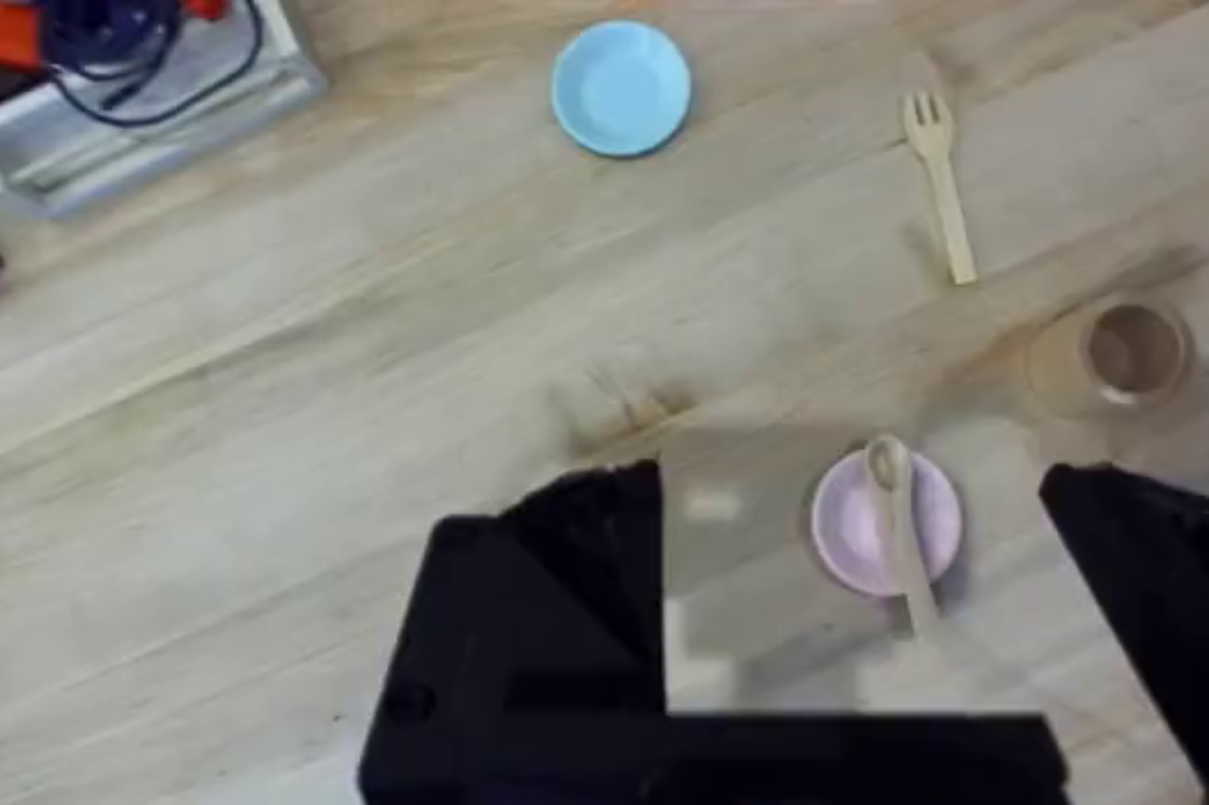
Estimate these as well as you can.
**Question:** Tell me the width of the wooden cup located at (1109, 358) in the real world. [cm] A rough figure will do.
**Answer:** 5 centimeters

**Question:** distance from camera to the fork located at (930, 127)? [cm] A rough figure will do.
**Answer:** 48 centimeters

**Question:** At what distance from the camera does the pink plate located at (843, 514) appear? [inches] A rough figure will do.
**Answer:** 18 inches

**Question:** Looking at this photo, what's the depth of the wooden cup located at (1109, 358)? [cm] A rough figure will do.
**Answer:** 44 centimeters

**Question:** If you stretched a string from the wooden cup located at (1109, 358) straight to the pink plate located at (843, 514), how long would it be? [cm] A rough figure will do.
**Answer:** 16 centimeters

